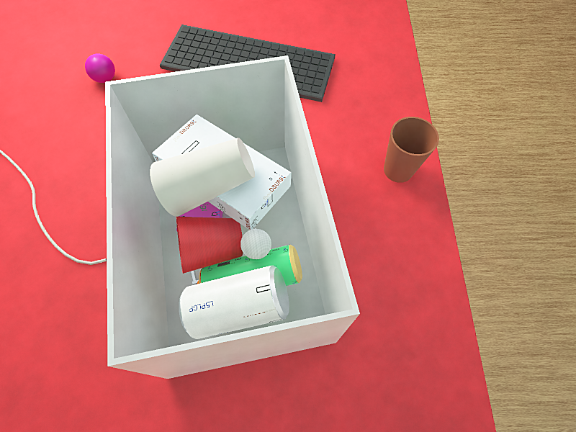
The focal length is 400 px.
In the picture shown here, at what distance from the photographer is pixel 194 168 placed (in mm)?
481

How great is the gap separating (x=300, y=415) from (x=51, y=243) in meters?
0.502

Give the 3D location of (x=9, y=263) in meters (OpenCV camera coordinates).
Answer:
(-0.471, 0.081, 0.668)

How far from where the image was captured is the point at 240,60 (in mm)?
847

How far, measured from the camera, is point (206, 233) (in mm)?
505

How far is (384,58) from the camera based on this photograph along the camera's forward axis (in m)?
0.874

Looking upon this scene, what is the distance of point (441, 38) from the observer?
206.2cm

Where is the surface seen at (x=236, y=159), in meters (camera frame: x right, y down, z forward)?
(-0.062, -0.068, 0.477)

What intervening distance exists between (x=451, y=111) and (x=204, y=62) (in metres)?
1.391

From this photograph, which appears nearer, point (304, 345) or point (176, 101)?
point (304, 345)

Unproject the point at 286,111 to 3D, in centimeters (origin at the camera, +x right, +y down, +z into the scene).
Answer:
(-0.2, -17.2, 64.8)

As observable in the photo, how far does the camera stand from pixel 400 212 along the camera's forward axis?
2.336 ft

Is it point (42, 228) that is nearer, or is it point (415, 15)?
point (42, 228)

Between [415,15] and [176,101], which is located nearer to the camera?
[176,101]

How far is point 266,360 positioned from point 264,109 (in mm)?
402

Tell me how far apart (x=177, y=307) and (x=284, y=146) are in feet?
1.160

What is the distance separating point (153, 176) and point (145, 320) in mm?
189

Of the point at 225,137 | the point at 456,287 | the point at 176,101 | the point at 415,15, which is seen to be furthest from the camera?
the point at 415,15

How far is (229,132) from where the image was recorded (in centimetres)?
69.6

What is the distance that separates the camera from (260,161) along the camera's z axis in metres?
0.540

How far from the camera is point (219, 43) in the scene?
869 millimetres

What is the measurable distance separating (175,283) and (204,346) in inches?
10.51

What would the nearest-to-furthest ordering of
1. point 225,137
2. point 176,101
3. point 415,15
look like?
point 225,137 < point 176,101 < point 415,15
